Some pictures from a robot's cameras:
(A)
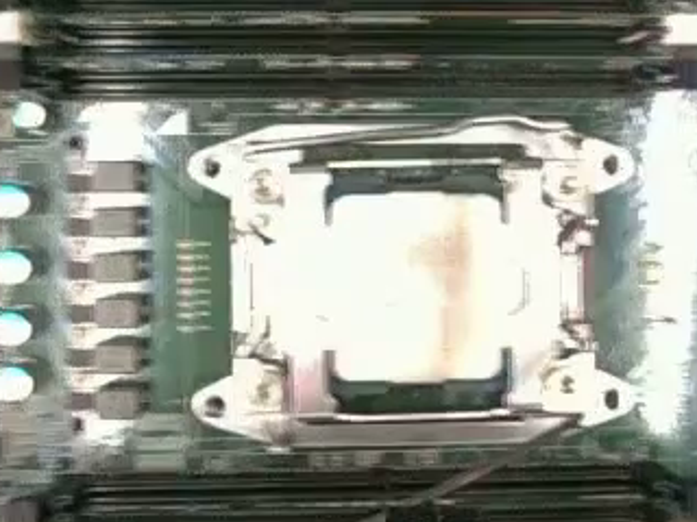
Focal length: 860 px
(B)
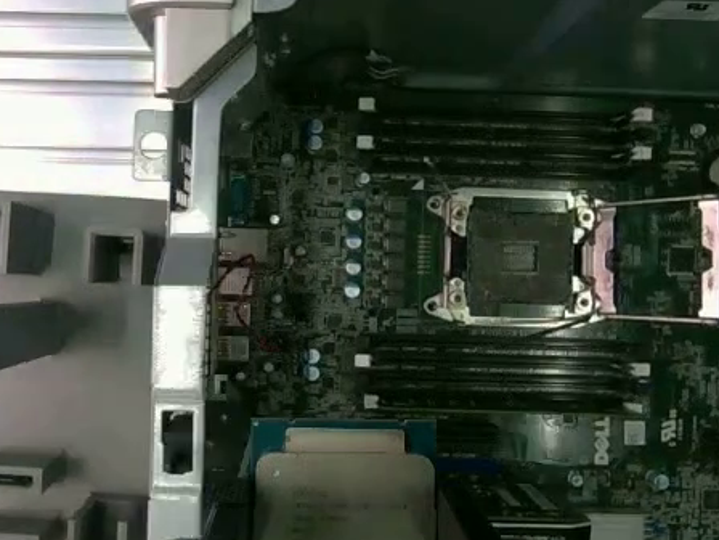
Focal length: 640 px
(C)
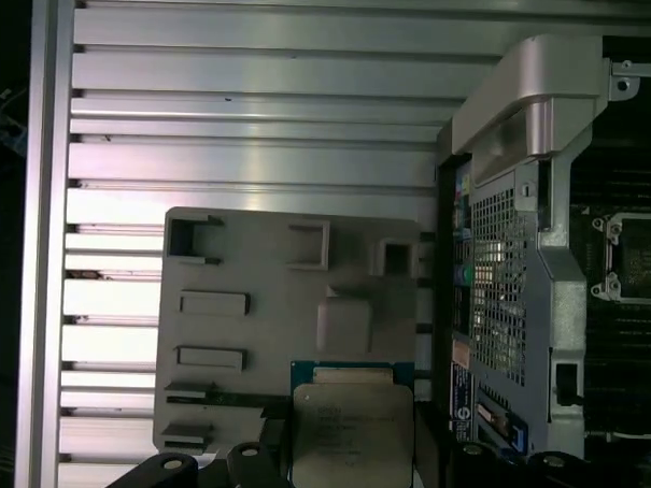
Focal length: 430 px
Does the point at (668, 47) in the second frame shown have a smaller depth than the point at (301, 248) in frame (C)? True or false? True.
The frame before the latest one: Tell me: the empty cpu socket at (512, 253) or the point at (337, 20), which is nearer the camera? The point at (337, 20).
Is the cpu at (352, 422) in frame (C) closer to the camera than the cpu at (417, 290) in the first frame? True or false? True.
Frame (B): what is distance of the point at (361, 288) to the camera Roughly 35.2 cm.
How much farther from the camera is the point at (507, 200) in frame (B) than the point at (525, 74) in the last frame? 15.0 cm.
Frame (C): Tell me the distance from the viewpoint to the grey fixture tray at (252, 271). Roughly 36.1 cm.
